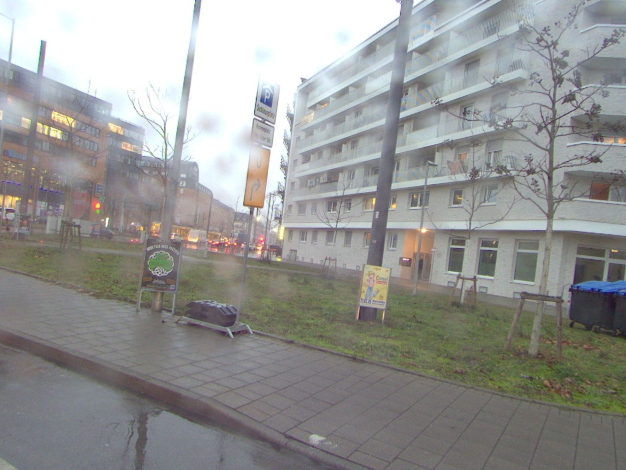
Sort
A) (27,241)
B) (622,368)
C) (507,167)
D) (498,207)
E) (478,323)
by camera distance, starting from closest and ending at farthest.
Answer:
(507,167), (622,368), (478,323), (27,241), (498,207)

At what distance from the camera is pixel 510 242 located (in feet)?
90.8

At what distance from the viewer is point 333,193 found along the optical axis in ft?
153

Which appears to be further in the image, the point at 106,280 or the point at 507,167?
the point at 106,280

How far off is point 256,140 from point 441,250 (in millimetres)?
28008

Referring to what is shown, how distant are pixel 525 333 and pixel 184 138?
8.62 metres

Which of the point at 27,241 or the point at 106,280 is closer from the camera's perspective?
the point at 106,280

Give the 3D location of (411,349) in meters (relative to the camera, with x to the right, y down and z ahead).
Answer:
(1.57, 1.78, 7.44)

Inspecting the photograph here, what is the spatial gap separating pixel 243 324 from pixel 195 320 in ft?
2.53

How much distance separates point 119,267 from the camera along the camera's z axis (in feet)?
50.0

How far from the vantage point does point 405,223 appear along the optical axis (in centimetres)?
3627

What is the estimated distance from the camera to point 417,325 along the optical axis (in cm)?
1053

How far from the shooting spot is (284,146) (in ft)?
23.2

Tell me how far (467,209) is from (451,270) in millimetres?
4374

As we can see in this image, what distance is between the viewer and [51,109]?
16065mm

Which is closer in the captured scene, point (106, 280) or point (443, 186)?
point (106, 280)

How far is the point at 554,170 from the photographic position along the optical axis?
796 cm

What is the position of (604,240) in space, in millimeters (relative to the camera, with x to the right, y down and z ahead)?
(15165, 290, 24636)

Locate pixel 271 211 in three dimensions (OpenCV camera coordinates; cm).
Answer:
(-65, -35, 716)

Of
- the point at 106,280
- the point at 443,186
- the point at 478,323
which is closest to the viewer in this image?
the point at 106,280

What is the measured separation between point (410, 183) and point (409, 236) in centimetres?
421

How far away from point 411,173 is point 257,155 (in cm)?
2982

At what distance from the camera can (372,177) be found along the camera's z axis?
40.3 m
